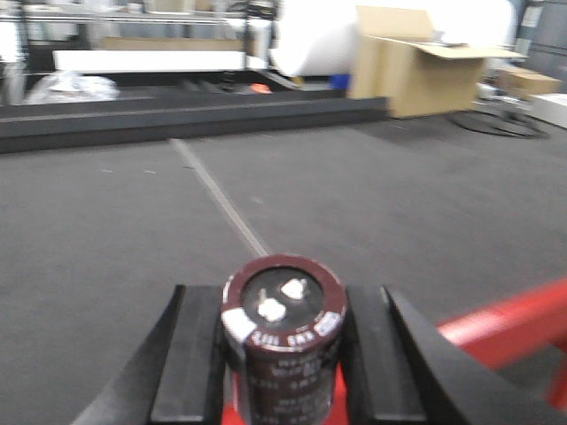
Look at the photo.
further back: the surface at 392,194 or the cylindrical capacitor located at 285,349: The surface at 392,194
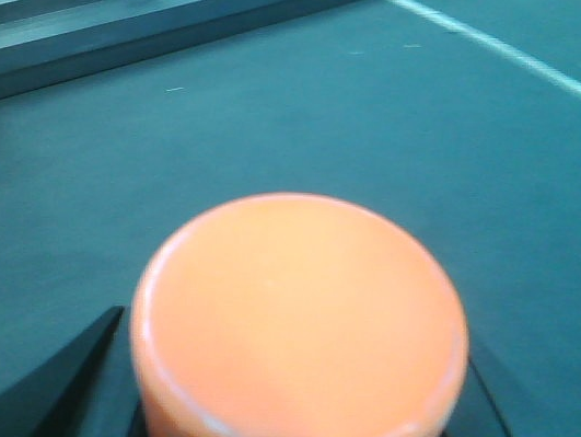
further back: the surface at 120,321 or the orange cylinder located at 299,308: The surface at 120,321
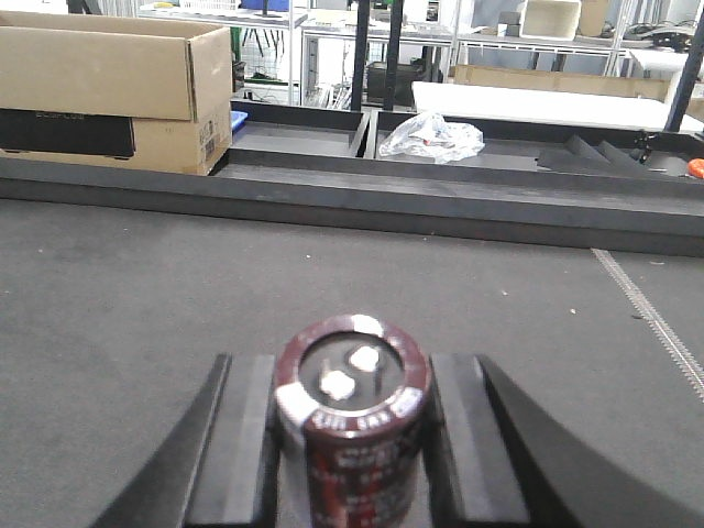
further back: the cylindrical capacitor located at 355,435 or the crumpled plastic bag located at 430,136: The crumpled plastic bag
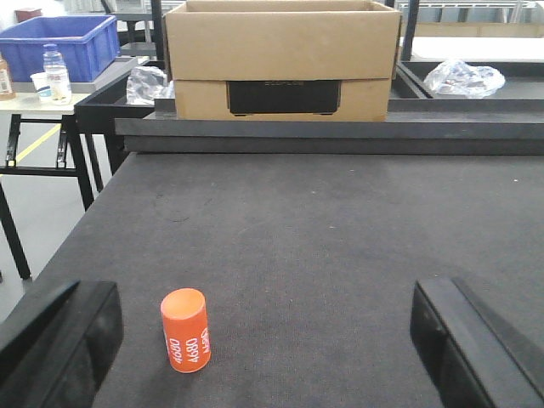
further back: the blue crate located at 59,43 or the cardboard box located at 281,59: The blue crate
